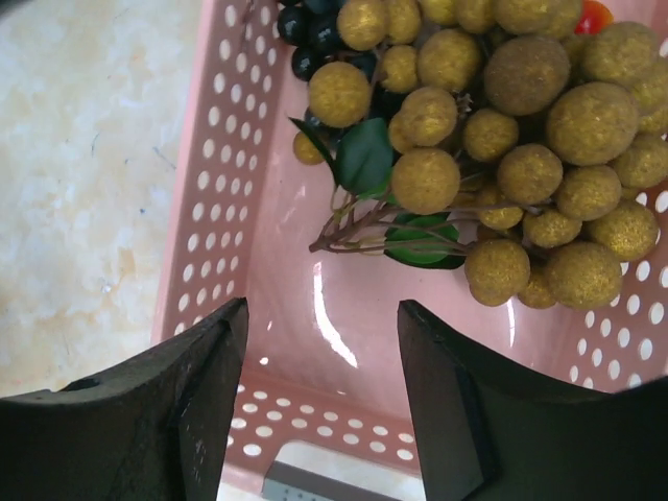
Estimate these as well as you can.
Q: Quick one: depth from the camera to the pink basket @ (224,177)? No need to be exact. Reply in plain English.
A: The pink basket @ (224,177) lies at roughly 21 centimeters from the camera.
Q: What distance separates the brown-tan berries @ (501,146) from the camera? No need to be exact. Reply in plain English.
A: The brown-tan berries @ (501,146) lie at roughly 16 centimeters from the camera.
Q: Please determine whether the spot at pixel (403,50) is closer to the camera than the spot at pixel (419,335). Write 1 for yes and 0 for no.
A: 0
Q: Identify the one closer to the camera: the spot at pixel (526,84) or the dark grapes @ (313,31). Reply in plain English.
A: In this photo, of the spot at pixel (526,84) and the dark grapes @ (313,31), the one closer to the camera is the spot at pixel (526,84).
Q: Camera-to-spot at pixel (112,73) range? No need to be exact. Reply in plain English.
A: The camera is separated from the spot at pixel (112,73) by 27 centimeters.
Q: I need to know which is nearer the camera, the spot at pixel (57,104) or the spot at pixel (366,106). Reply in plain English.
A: Checking the spot at pixel (57,104) against the spot at pixel (366,106), the one with less depth is the spot at pixel (366,106).
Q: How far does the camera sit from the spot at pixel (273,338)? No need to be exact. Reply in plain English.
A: The camera is separated from the spot at pixel (273,338) by 26 centimeters.
